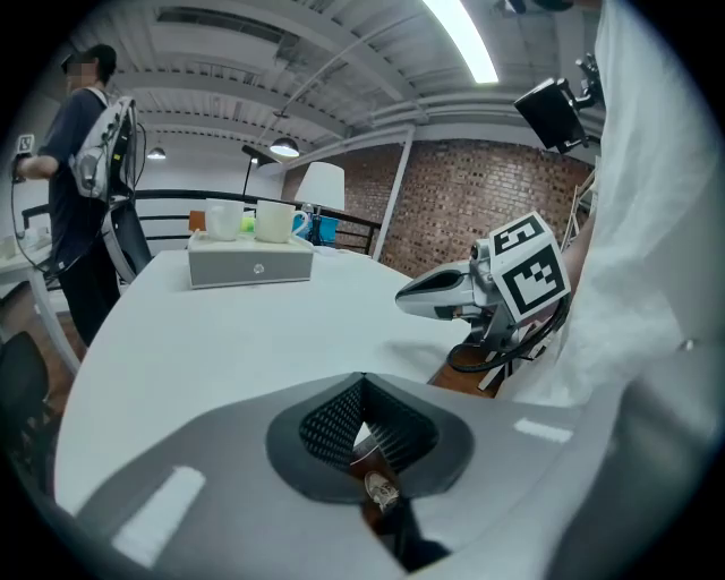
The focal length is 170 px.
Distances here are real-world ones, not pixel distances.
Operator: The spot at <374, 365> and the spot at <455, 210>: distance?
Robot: 219 cm
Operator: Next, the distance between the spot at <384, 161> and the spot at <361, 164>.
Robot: 55 cm
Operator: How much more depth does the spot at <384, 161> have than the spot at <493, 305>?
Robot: 229 cm
